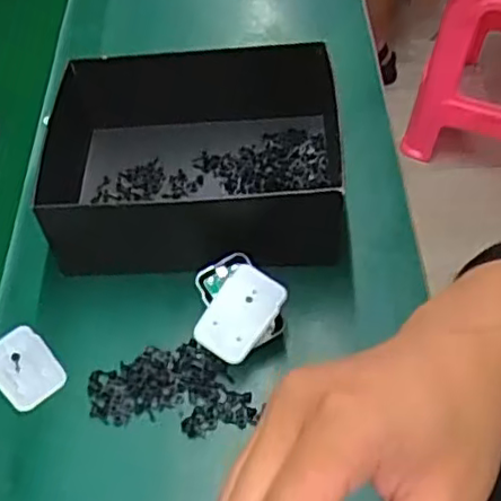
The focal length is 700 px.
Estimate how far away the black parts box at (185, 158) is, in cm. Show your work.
Edges: (39, 162), (341, 162)
Real span: about 25.4 cm
Span in pixels = 341 - 39 = 302 px
Distance = focal length * real span / span in pixels = 700 * 25.4 / 302 = 58.9 cm
